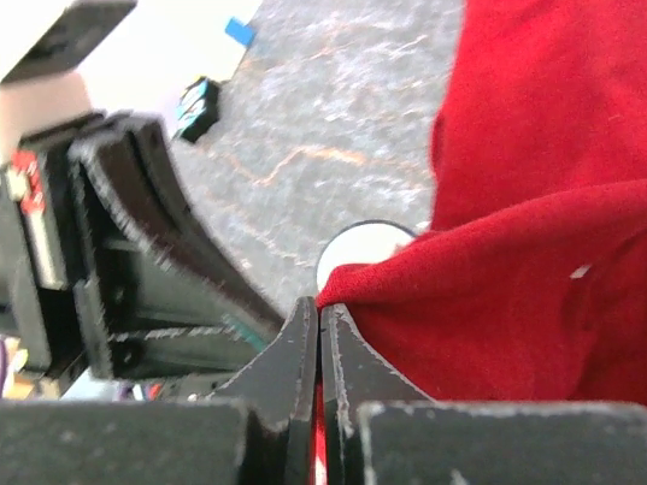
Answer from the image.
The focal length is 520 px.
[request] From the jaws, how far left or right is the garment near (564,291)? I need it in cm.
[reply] 9.8 to the right
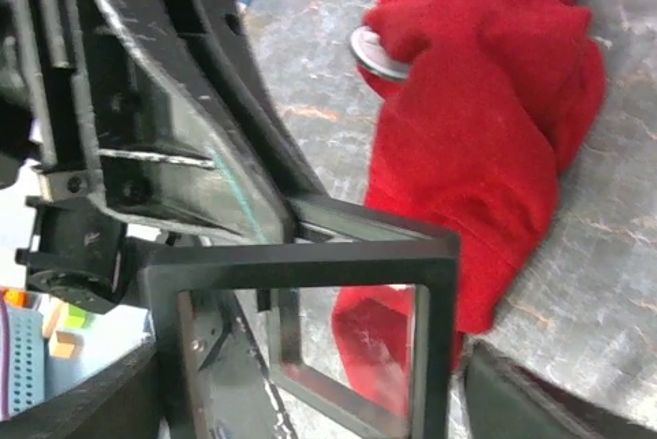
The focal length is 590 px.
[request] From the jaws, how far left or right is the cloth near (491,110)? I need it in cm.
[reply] 7.0 to the right
